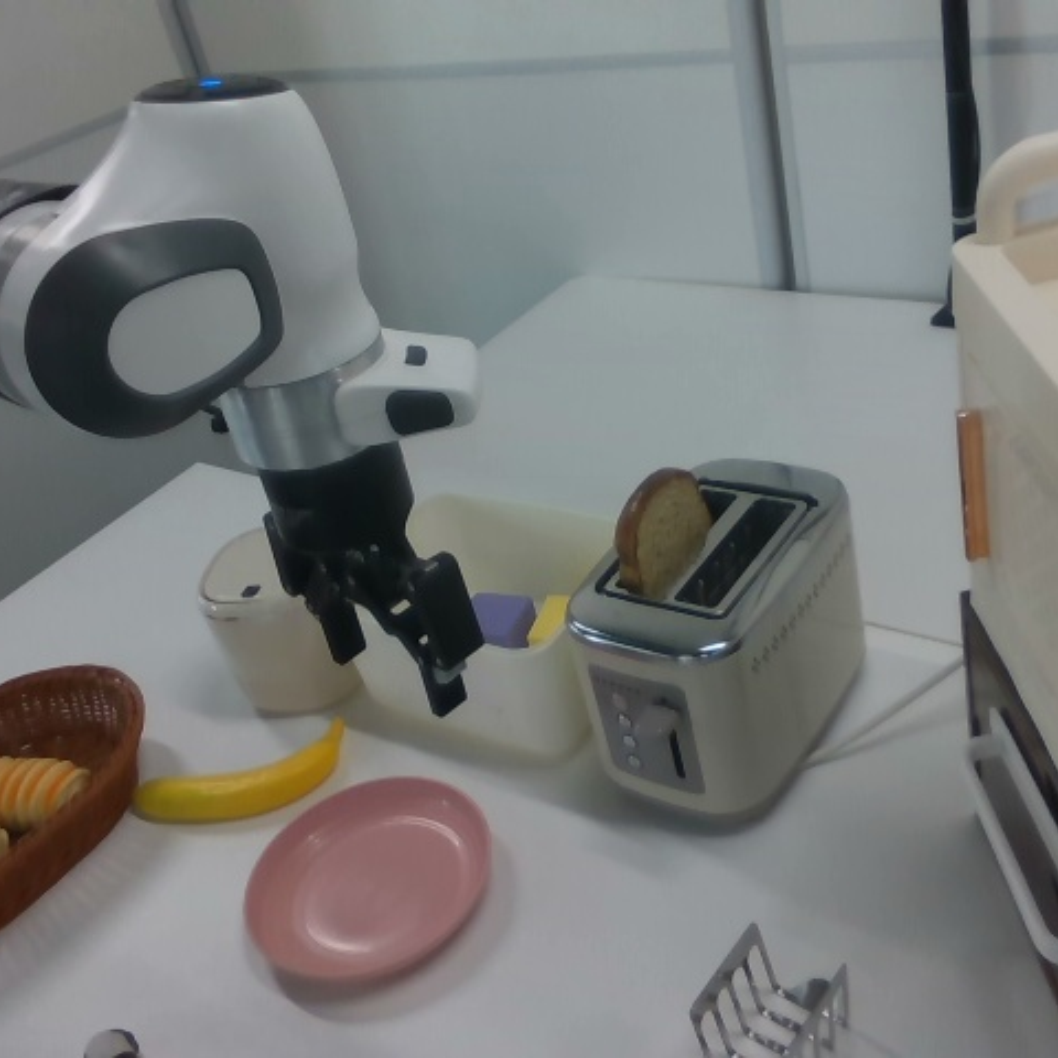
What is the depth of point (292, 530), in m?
0.692
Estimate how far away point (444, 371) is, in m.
0.656
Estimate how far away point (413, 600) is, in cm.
69.1
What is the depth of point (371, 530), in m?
0.688
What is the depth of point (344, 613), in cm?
79.7
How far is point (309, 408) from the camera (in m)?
0.640
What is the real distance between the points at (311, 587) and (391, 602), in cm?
6.4
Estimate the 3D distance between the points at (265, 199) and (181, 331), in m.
0.074
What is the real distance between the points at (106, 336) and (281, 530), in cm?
18.2
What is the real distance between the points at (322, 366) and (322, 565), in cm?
13.5
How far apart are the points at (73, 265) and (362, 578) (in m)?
0.238
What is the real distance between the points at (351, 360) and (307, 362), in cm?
2.3
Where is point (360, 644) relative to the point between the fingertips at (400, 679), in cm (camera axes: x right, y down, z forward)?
-2.7, -1.8, 3.0
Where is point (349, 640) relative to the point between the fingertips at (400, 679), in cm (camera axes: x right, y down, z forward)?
-3.3, -2.1, 2.3
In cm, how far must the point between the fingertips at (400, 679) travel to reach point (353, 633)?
4.6
